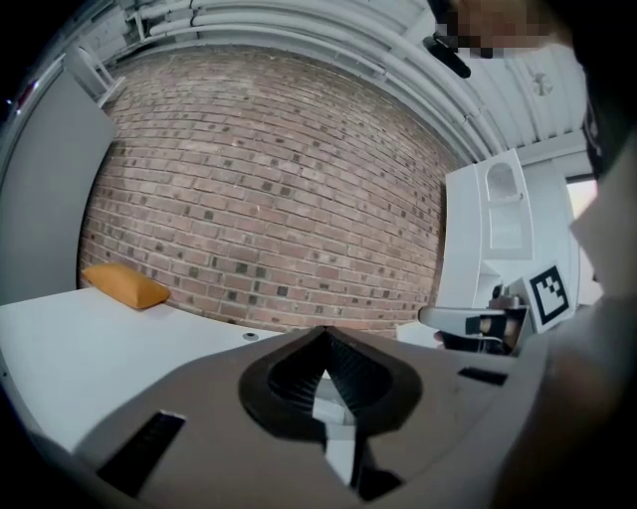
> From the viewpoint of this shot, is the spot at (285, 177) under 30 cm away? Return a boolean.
False
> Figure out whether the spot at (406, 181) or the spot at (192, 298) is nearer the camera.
The spot at (192, 298).
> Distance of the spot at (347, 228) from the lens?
68.3 cm.
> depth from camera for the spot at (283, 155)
59.1 cm.
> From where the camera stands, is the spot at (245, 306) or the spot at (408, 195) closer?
The spot at (245, 306).
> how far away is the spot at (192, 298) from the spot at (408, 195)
123.1 cm.
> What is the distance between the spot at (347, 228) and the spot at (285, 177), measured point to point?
36.0 cm.
